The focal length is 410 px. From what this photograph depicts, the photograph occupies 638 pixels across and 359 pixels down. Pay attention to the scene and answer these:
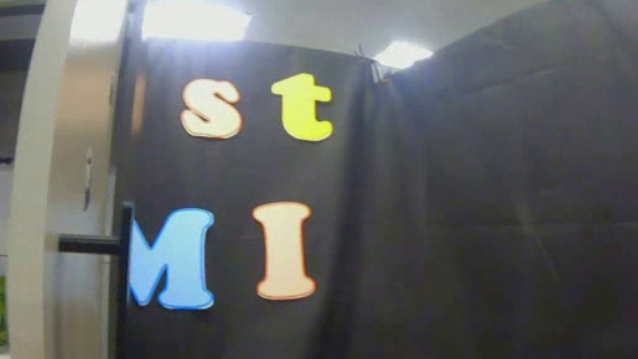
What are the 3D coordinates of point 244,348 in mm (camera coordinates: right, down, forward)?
(-162, 463, 867)

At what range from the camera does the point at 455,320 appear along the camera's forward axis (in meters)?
0.794

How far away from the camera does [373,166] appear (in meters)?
1.169

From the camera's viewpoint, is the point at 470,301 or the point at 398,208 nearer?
the point at 470,301

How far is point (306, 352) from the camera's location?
0.930 meters

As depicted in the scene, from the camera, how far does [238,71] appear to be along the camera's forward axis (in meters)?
1.206

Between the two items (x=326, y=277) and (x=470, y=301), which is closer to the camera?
(x=470, y=301)

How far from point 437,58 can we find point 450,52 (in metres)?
0.051

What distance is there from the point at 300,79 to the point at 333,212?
51.2 centimetres

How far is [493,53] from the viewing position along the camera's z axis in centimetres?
93.7

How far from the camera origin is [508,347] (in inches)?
25.92

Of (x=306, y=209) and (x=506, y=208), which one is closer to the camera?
(x=506, y=208)

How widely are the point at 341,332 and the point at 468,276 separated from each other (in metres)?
0.391

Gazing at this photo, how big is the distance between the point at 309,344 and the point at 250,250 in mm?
318

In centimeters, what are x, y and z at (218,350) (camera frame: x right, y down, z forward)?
(-22.1, 46.3, 83.8)

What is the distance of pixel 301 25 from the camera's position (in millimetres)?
1768

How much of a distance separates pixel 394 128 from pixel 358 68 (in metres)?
0.354

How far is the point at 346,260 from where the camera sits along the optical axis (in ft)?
3.484

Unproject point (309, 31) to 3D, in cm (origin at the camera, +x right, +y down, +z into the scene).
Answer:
(0.4, -80.0, 179.1)

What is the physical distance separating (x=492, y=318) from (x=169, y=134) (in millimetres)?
943

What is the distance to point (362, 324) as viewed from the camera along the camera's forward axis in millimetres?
977
